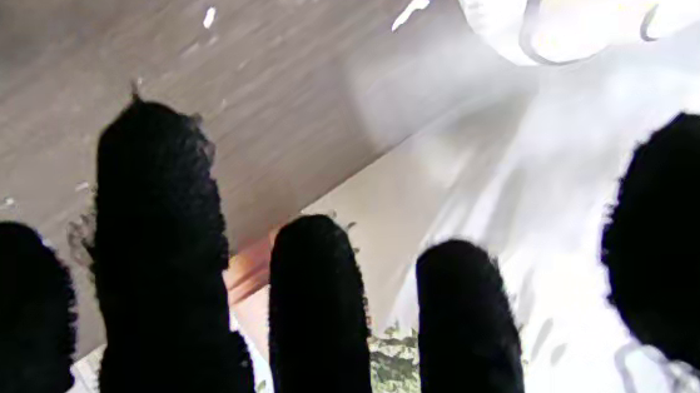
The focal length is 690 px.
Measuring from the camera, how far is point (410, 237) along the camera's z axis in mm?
507

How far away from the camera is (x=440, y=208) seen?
0.512 m

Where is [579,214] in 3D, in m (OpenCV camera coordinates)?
(0.166, 0.014, 0.517)

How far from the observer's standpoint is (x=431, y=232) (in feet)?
1.668

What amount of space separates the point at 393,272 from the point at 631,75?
0.755ft

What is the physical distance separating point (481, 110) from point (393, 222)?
0.345ft

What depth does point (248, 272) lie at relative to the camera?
46.6 centimetres

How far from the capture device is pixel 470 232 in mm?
510

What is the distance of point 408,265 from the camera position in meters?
0.504

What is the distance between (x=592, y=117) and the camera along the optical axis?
20.74 inches

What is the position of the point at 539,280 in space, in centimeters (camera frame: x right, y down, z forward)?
(13.6, 6.3, 51.0)

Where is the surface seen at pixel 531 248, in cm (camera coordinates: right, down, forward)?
(13.1, 3.9, 51.3)

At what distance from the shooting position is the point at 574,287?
0.511m

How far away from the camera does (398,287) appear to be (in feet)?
1.645
